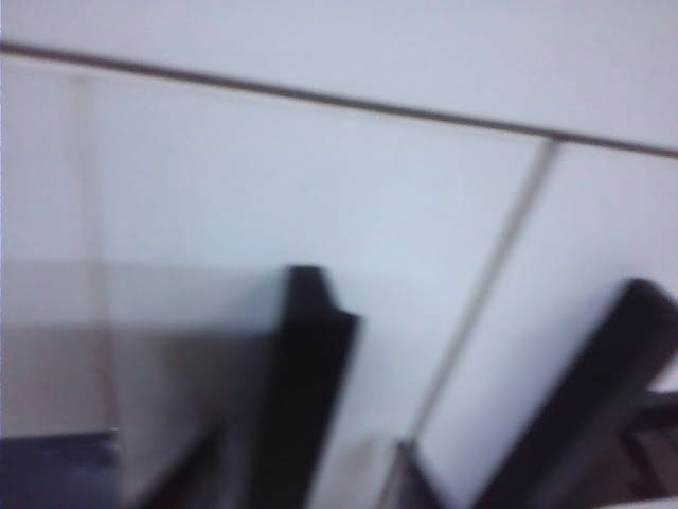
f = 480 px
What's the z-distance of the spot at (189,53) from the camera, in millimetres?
The camera is 55 millimetres from the spot at (189,53).
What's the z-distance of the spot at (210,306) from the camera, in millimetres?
The camera is 74 millimetres from the spot at (210,306).
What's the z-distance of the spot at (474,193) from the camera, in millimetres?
The camera is 72 millimetres from the spot at (474,193).
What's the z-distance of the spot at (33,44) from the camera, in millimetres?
The camera is 51 millimetres from the spot at (33,44).
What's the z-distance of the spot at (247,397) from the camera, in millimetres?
The camera is 88 millimetres from the spot at (247,397).
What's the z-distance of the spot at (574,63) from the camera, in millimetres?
The camera is 63 millimetres from the spot at (574,63).
